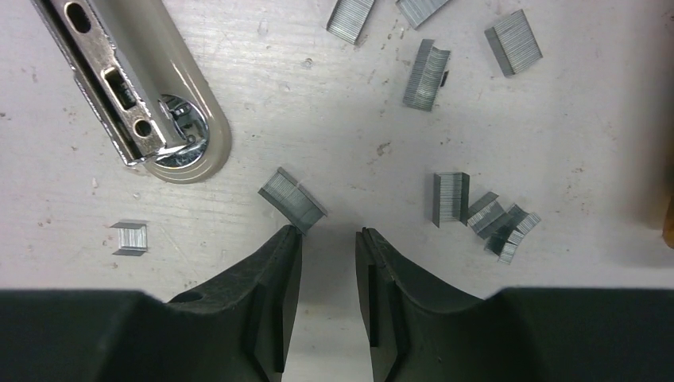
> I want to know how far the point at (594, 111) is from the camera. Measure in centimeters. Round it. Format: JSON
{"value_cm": 14}
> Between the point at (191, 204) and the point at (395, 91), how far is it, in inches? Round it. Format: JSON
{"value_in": 4}
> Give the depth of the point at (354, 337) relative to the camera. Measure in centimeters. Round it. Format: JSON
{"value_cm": 16}
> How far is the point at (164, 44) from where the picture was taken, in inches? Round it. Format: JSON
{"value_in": 5}
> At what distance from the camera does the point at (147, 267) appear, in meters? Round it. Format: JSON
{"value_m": 0.15}
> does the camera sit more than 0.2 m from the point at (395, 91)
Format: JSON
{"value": false}
